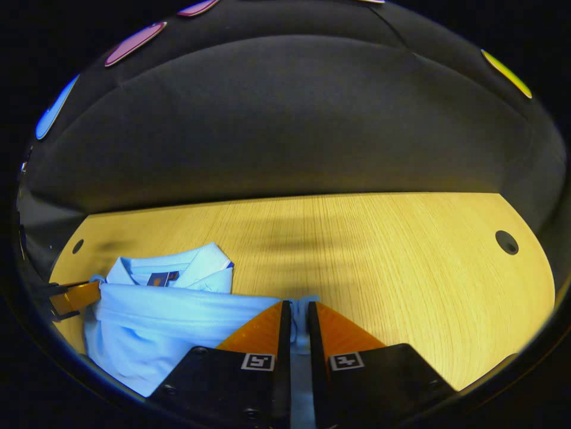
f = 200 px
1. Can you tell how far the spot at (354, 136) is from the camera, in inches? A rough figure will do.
8 in
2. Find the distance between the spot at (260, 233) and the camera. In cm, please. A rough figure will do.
23 cm
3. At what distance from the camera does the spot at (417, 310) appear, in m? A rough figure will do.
0.12 m
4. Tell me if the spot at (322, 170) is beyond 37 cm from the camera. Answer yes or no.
no
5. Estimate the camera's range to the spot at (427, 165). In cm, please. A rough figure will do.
21 cm
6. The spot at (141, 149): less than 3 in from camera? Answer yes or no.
no
